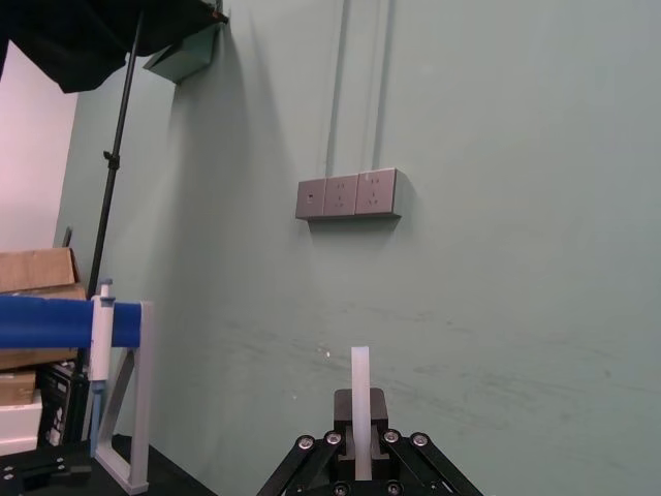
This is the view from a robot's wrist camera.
**Order the spot at column 602, row 478 and the spot at column 55, row 190 by distance to the camera: which is closest? Answer in a sentence.**
The spot at column 602, row 478 is the nearer one.

**How far into the scene is the spot at column 191, row 314, counting from the camera? Tell me briefly.**
Close to 1.24 m.

**depth of the spot at column 192, row 90
Tell me briefly.**
About 1.43 m from the camera.

**Measure how much further back the spot at column 211, row 264 is relative to the spot at column 113, row 324. Tell me briefly.**
Roughly 0.58 m.

**For this image, determine the depth of the spot at column 3, row 103. Tell me briefly.**
2.19 m or so.

**The spot at column 602, row 478 to the spot at column 55, row 190, how far? Tell me briefly.**
About 2.77 m, straight-line.

